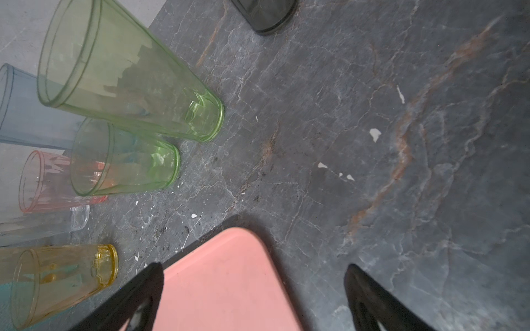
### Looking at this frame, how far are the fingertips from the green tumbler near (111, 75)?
Estimated at 143 millimeters.

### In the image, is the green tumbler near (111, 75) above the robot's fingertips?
Yes.

